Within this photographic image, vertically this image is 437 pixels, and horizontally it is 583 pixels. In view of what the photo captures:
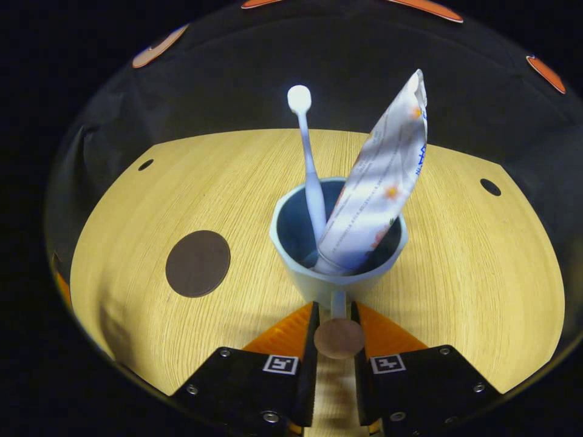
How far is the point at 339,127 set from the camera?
34.2 centimetres

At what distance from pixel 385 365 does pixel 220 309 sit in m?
0.15

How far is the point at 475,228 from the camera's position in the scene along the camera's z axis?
0.17m

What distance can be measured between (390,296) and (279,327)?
0.336 feet

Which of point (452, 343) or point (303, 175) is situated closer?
point (452, 343)

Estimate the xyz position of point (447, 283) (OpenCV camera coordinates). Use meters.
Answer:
(0.149, 0.074, 0.135)

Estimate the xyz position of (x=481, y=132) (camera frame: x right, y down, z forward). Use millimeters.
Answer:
(363, -211, 206)

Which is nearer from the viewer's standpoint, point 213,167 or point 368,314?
point 368,314

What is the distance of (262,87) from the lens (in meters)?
0.28

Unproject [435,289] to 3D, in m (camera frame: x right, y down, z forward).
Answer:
(0.132, 0.078, 0.135)

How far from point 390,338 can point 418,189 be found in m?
0.23

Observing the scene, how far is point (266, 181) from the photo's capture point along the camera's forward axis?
0.865 feet

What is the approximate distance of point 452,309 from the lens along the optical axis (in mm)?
116

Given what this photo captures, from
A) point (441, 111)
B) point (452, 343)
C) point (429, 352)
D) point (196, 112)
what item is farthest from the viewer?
point (196, 112)

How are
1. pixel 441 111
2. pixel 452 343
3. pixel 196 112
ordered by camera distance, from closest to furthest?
1. pixel 452 343
2. pixel 441 111
3. pixel 196 112

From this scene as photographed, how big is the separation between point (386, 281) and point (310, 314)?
0.272 ft

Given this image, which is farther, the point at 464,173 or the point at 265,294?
the point at 464,173

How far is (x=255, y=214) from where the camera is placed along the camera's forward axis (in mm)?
224

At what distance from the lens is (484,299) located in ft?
0.35

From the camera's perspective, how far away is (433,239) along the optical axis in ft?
0.56

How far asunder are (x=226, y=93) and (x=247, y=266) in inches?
14.57

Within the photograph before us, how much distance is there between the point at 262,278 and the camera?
0.17 metres

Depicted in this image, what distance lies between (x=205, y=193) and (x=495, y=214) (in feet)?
1.47
